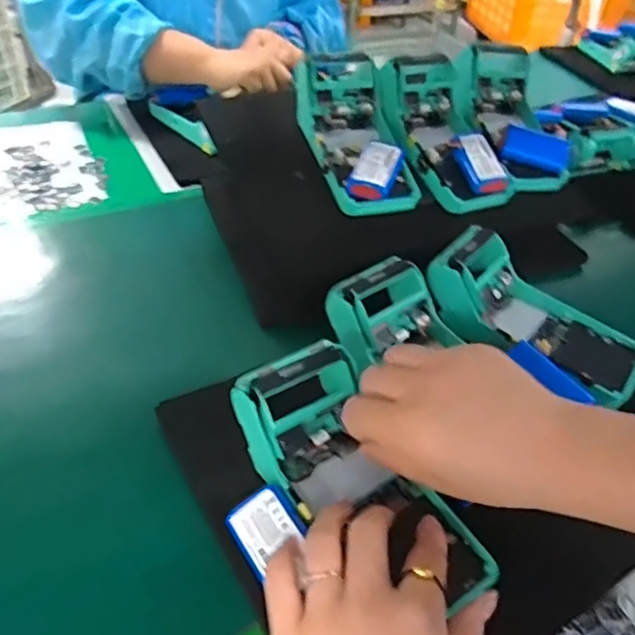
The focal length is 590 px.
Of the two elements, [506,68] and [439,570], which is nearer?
[439,570]

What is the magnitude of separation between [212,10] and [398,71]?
1.328 ft

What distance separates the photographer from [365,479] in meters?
0.369

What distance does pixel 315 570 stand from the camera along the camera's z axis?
0.944ft

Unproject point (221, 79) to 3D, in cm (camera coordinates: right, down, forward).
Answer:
(-11.9, -29.4, 73.2)

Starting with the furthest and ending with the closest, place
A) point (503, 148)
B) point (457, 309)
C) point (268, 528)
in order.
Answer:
point (503, 148) > point (457, 309) > point (268, 528)

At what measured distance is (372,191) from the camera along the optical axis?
1.667ft

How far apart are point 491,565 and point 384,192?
1.004 feet

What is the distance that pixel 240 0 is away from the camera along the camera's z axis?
86.9cm

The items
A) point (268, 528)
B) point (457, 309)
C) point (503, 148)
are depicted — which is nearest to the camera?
point (268, 528)

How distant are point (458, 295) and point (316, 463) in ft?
0.595

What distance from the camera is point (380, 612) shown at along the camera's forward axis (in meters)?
0.268

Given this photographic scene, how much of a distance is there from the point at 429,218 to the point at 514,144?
122mm

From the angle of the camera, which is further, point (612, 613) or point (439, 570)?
point (612, 613)

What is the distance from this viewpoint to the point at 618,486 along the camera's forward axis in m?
0.277

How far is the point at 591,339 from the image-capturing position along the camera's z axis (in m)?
0.485

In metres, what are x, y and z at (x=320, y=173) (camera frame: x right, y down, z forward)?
(0.003, -0.135, 0.555)

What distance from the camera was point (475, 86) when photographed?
0.624 meters

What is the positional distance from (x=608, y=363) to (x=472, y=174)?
21.1cm

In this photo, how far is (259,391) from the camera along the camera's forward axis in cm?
34.6

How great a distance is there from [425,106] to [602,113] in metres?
0.365

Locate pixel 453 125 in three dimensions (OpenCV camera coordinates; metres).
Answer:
(0.141, -0.199, 0.614)

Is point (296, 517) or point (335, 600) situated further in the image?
point (296, 517)
